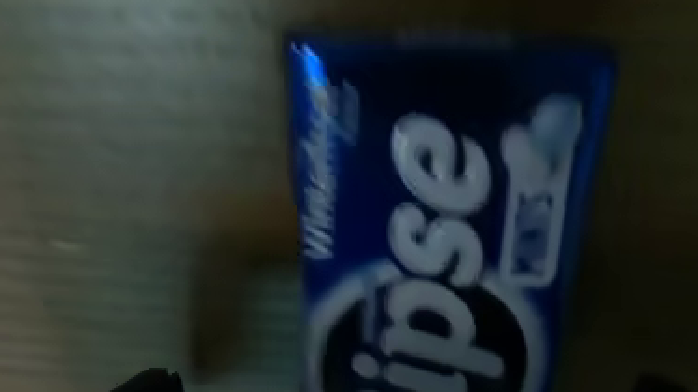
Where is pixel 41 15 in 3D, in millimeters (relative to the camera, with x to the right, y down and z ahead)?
(-42, -25, 88)

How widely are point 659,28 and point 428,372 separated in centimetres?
5.9

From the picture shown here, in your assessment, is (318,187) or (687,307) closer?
(318,187)

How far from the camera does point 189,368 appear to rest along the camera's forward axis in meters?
0.107

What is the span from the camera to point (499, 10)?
85 mm

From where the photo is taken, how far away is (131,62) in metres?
0.089

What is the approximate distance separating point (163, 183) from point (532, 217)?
0.056 m

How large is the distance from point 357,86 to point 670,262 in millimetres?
65

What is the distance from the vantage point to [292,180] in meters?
0.095

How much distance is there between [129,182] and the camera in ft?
0.313

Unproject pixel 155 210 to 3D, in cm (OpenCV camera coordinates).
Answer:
(-2.9, 0.2, 9.7)

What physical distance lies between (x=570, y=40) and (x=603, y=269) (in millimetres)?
38

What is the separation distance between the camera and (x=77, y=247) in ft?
0.326

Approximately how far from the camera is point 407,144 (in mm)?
66

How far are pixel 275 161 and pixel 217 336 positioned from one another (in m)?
0.032

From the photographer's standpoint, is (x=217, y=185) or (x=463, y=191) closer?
(x=463, y=191)

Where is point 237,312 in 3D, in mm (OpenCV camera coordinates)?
(-18, 19, 103)

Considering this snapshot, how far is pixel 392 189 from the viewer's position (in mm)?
68

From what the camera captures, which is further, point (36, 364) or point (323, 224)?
point (36, 364)

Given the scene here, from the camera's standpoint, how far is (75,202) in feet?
0.318
